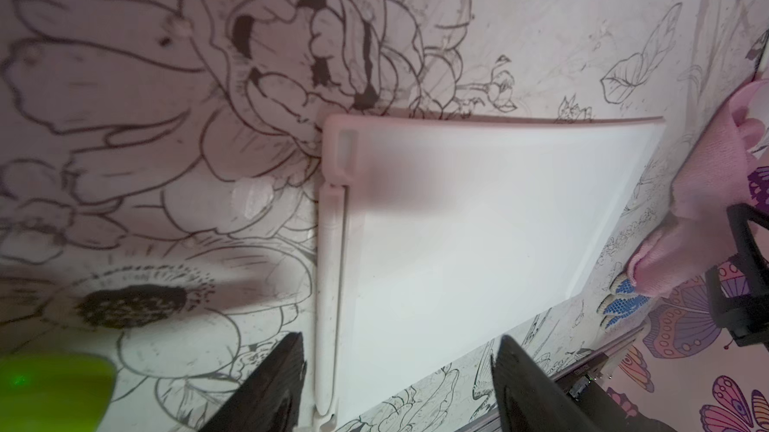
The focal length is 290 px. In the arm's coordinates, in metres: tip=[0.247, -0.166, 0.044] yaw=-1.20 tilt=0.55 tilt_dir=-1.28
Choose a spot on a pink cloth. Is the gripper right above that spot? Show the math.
Pink cloth: at (690, 244)
Going straight down, the gripper lands at: (362, 285)
Offset right in the picture ~ 0.350 m
Offset up in the picture ~ -0.110 m, after correcting for the viewing angle (in raw pixels, the point is above the landing spot)
Picture right, in the arm's axes = (cos(yaw), sin(yaw)) = (cos(-1.20), sin(-1.20)) = (0.362, -0.932)
Picture up, in the arm's axes = (-sin(yaw), cos(yaw)) = (0.932, 0.362)
Move = offset right * picture right + offset up * picture up = 0.350 * (0.362, -0.932) + (-0.110) * (0.932, 0.362) = (0.024, -0.366) m
New position = tip + move = (0.247, -0.166) + (0.024, -0.366) = (0.271, -0.532) m
Distance to move = sqrt(0.024**2 + (-0.366)**2) = 0.367 m
Lined up (within 0.02 m)? 0.367 >= 0.02, so no
